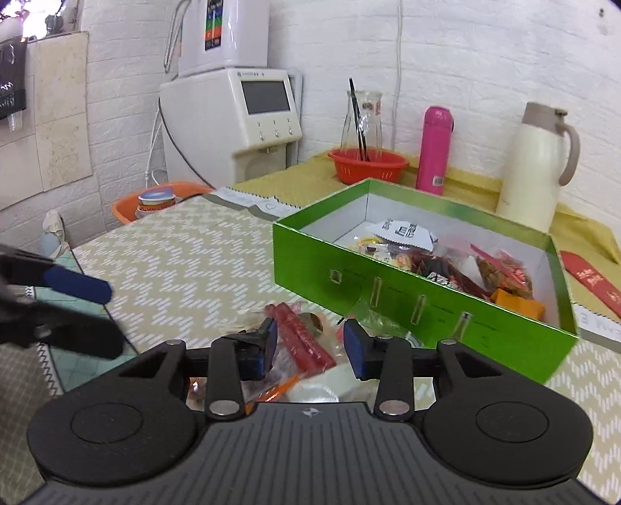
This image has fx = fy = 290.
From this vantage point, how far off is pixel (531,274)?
around 30.7 centimetres
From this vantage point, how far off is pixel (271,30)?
around 71.6 centimetres
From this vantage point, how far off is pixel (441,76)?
around 53.1 centimetres
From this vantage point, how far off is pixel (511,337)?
around 16.3 centimetres
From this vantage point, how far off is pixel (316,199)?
around 52.9 centimetres
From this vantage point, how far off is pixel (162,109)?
around 80.4 centimetres
